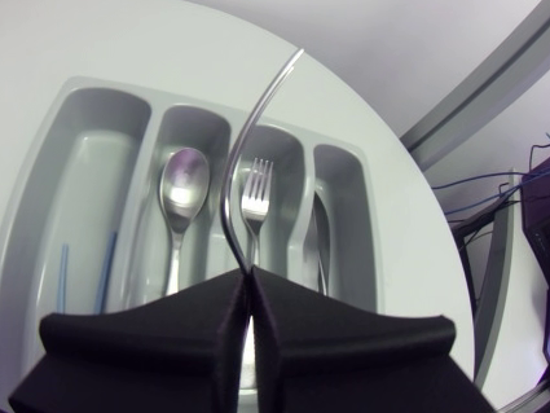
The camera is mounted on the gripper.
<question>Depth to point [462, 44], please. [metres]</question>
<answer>Depth: 0.476 metres.</answer>
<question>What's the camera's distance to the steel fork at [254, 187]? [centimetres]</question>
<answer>I'd say 26.5 centimetres.</answer>
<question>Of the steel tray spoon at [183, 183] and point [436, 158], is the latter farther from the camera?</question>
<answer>Yes</answer>
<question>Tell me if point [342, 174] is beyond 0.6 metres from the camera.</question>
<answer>No</answer>
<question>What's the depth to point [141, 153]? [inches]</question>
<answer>Approximately 7.3 inches.</answer>
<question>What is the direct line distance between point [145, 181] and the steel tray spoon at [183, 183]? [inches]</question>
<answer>I get 2.0 inches.</answer>
